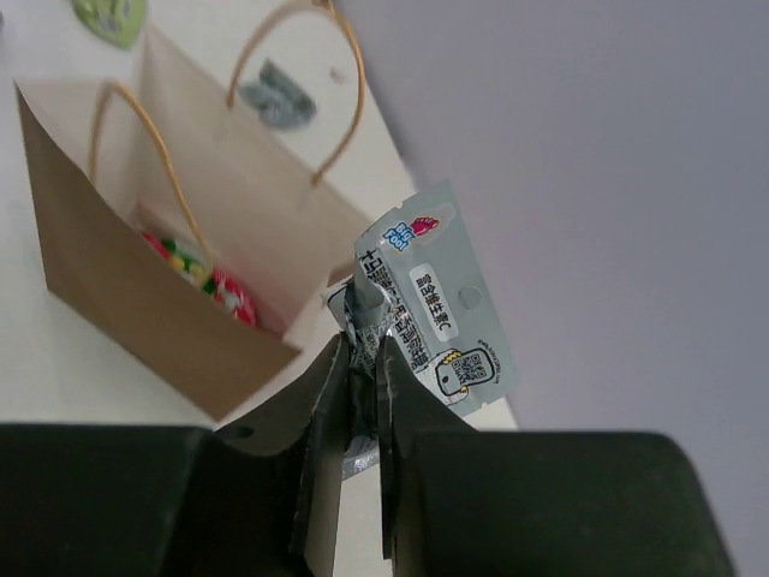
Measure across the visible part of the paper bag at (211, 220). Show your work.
Physical span ≈ 25.1 cm
Endpoints: (185, 56), (240, 402)
Apparent span = √((240 − 185)² + (402 − 56)²) = 350 px
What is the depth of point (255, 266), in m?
0.45
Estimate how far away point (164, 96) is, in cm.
33.2
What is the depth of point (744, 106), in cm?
39.0
